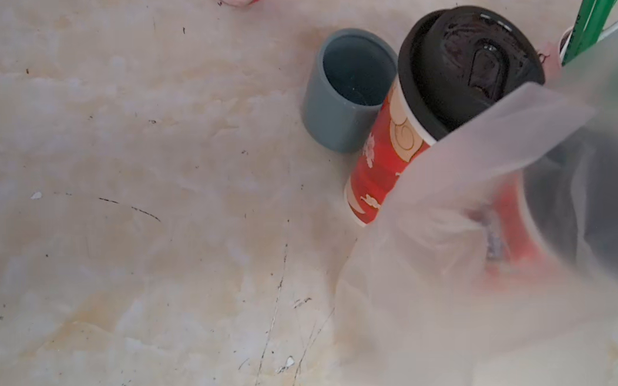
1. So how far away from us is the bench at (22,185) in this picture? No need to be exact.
Close to 0.31 meters.
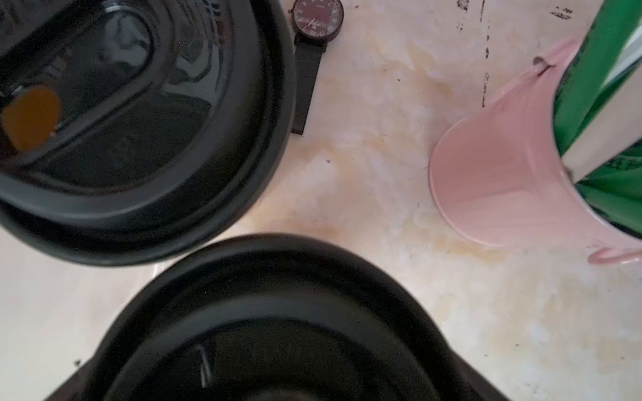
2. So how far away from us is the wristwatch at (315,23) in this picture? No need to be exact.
Close to 0.26 meters.
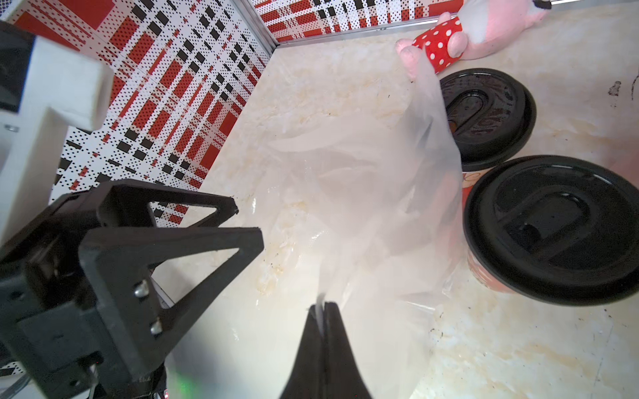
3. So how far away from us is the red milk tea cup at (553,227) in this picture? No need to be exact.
Close to 0.13 meters.
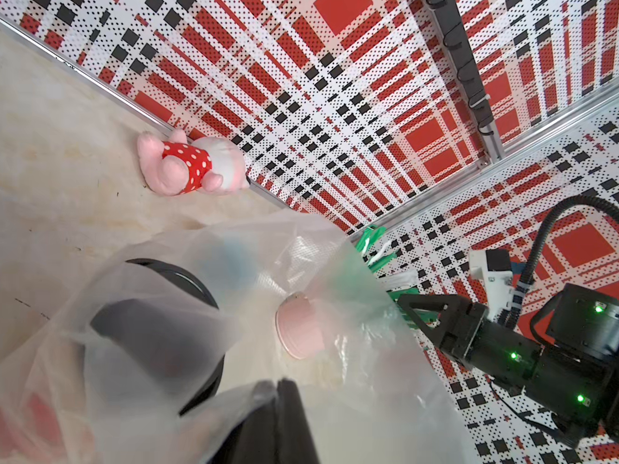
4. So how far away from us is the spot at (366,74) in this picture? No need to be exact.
Close to 0.60 meters.
